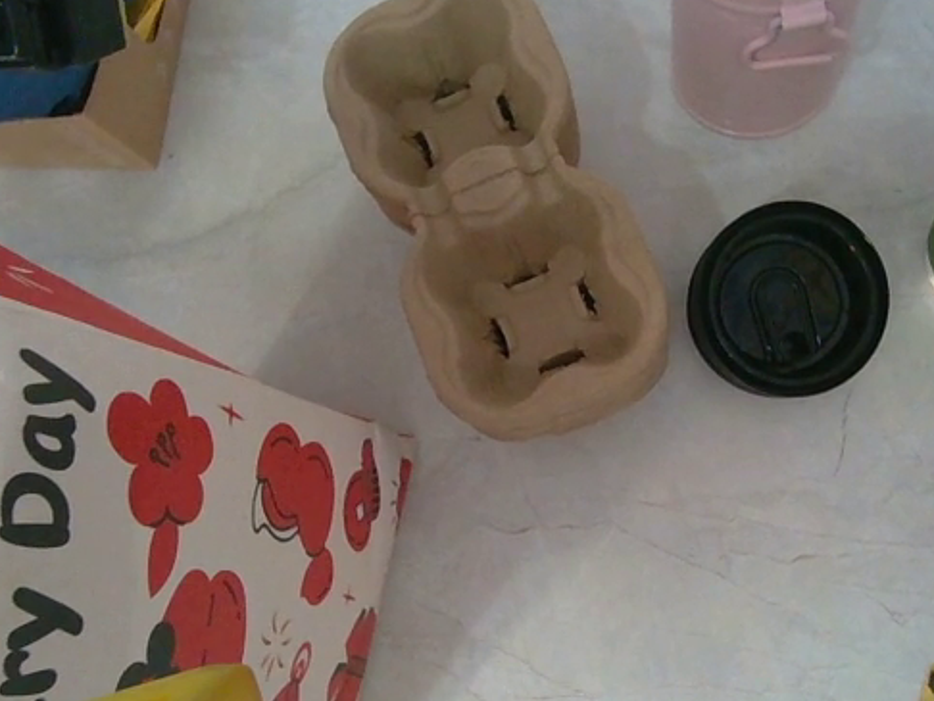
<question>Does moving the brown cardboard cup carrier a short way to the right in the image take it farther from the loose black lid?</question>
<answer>no</answer>
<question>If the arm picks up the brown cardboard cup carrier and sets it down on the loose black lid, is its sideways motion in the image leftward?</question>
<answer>no</answer>
